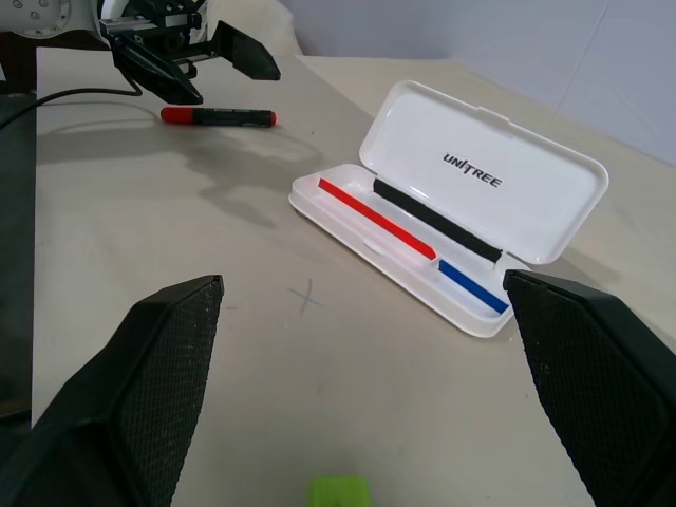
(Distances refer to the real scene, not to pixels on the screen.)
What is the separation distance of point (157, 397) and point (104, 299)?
19.9 cm

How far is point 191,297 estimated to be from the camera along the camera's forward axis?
0.265ft

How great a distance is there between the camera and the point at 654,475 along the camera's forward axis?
0.058 metres

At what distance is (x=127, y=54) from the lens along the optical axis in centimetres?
27.3

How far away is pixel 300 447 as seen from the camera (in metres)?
0.186

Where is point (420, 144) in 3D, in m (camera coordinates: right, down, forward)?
(0.075, -0.092, 0.351)

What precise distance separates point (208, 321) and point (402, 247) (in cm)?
22.0

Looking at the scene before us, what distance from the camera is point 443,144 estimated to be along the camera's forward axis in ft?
1.115

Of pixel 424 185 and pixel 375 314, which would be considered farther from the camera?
pixel 424 185

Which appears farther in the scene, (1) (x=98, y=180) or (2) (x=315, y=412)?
(1) (x=98, y=180)

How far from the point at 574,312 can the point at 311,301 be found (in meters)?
0.192

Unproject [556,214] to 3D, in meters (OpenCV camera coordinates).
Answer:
(0.157, -0.027, 0.290)

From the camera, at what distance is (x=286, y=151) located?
0.408m

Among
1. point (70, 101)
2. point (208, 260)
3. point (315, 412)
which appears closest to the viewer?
point (315, 412)

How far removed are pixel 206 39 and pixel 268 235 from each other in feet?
0.531

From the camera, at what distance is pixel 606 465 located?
66mm

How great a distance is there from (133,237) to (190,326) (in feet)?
0.749

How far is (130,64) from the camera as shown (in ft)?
0.918

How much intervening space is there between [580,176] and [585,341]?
0.822 ft

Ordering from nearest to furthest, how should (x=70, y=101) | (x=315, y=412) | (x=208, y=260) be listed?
1. (x=315, y=412)
2. (x=208, y=260)
3. (x=70, y=101)

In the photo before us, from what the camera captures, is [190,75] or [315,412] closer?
[315,412]

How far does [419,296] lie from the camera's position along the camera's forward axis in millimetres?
268

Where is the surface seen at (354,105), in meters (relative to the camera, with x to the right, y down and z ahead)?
(0.029, -0.192, 0.538)
